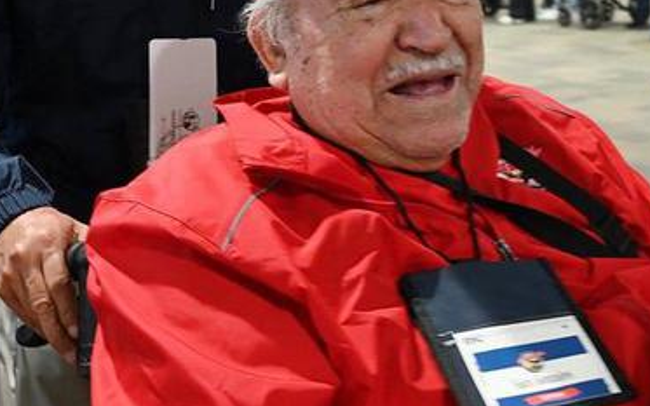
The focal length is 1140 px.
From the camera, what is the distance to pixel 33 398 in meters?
1.49

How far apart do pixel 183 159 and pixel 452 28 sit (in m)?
0.35

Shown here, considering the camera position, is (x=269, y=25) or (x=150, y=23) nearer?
(x=269, y=25)

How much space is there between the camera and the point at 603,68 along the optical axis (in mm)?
8589

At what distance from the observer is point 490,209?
1.38m

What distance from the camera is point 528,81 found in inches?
329

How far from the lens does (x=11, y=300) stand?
142cm

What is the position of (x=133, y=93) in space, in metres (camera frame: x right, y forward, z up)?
(-0.29, 1.70, 0.17)

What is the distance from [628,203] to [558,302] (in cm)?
30

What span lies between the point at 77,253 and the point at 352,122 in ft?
1.18

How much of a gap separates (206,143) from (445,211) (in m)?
0.29

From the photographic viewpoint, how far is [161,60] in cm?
161

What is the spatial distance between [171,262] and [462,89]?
15.9 inches

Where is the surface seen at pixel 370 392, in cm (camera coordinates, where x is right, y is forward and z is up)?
(4, 116, -19)

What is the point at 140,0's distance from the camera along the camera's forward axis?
1664mm

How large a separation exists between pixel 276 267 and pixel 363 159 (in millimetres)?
225

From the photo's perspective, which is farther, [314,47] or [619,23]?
[619,23]

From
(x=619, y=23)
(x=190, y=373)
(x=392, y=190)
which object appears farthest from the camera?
(x=619, y=23)

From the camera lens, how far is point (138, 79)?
1.70 m

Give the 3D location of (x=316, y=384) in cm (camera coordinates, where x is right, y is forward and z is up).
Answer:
(-1, 113, -18)

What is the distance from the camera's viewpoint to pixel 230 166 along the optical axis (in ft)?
4.14

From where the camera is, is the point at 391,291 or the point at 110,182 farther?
the point at 110,182

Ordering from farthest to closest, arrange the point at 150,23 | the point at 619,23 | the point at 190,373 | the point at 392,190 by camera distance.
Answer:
the point at 619,23 > the point at 150,23 > the point at 392,190 > the point at 190,373
